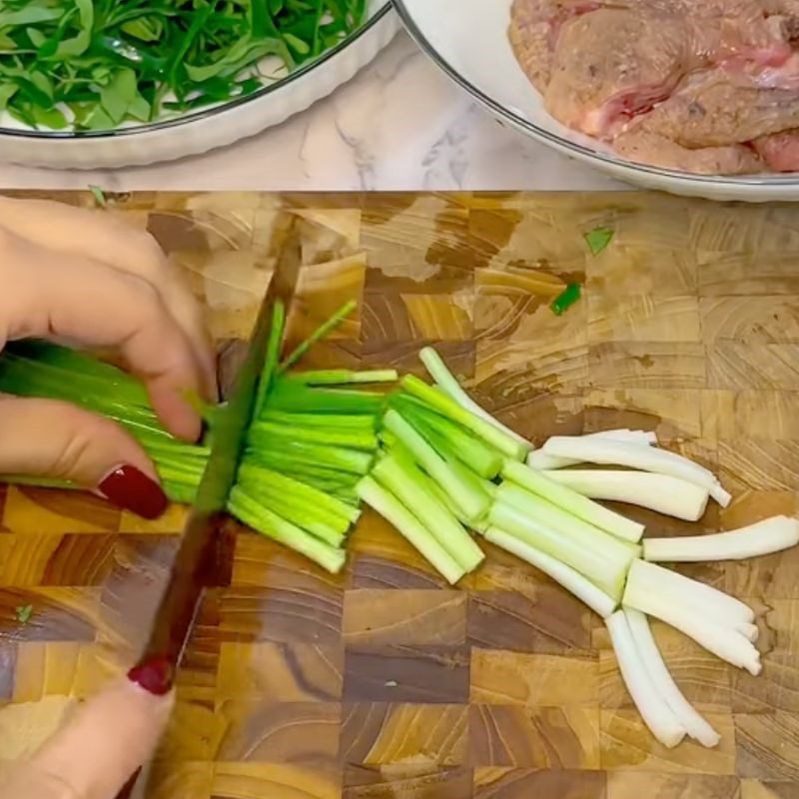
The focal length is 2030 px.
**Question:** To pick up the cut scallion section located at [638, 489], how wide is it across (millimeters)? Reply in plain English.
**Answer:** Around 8 mm, I'd say.

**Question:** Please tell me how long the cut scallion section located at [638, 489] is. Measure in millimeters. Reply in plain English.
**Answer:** Approximately 41 mm.

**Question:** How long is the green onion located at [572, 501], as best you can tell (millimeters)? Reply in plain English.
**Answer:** 38 mm or so.

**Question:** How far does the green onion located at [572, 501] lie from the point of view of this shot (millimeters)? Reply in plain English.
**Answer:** 503 mm, roughly.

